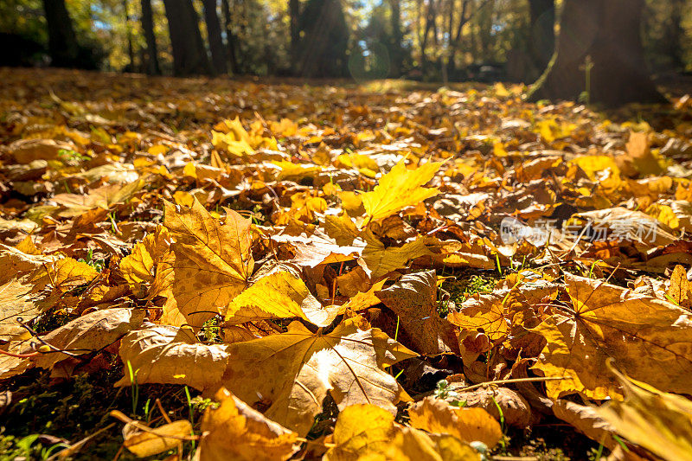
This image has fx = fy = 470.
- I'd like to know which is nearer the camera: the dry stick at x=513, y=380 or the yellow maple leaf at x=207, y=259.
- When the dry stick at x=513, y=380 and the yellow maple leaf at x=207, y=259 are compared by distance to the camera, the closer is the dry stick.
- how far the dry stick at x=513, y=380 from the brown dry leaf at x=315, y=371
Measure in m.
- The distance of the dry stick at x=513, y=380 from the brown dry leaf at x=315, y=371 is about 0.131 m.
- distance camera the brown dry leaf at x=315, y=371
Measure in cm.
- The distance from the camera to the brown dry leaf at x=315, y=371 is 31.9 cm.
